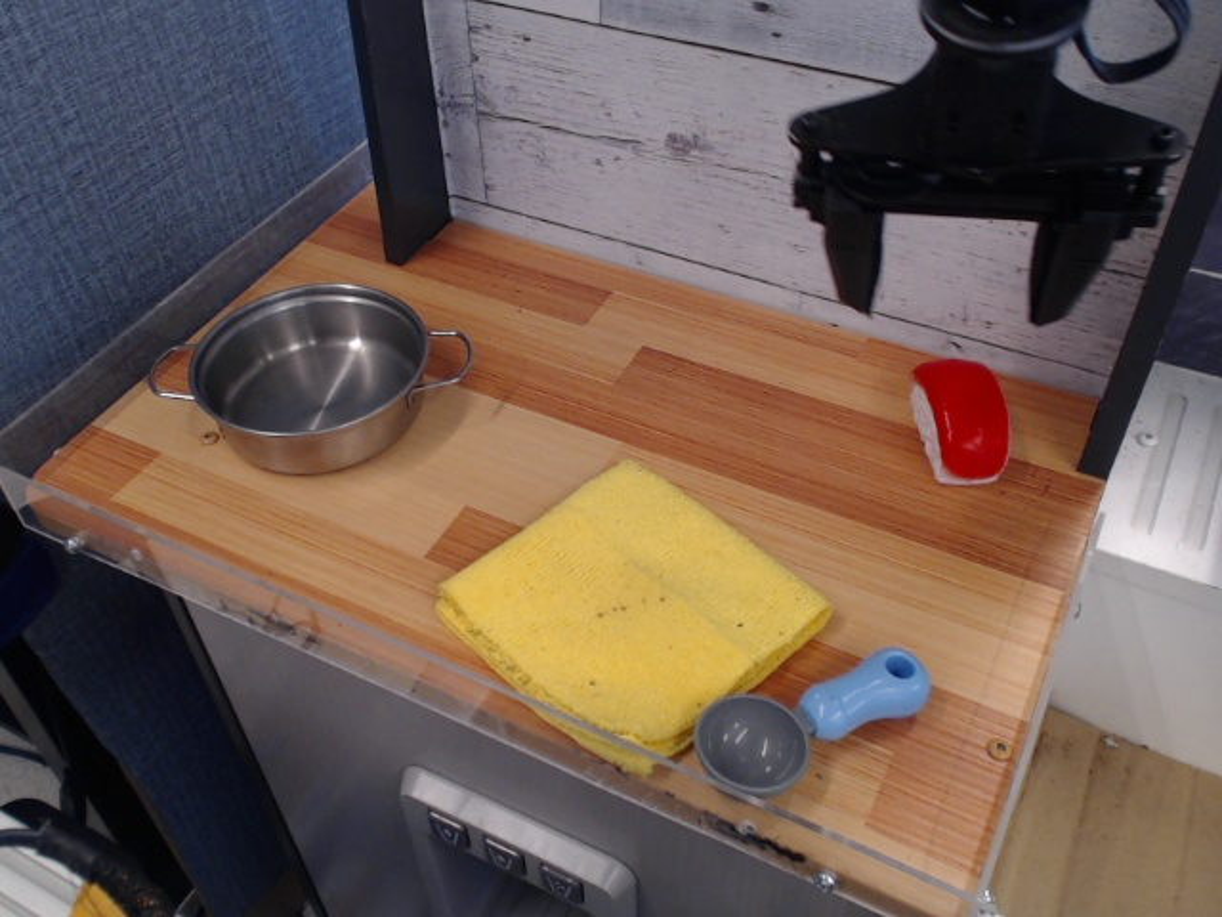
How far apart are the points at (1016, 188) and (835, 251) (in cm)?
5.3
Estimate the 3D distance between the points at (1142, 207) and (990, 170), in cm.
4.7
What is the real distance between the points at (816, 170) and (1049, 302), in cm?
8.1
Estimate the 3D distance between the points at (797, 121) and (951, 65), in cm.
5.2
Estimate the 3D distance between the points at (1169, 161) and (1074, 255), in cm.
3.5
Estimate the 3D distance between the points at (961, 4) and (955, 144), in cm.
4.0
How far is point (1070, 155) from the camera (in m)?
0.306
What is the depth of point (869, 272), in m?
0.350
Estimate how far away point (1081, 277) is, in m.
0.334
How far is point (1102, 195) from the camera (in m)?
0.316
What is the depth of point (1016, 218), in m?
0.332
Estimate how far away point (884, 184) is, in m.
0.334
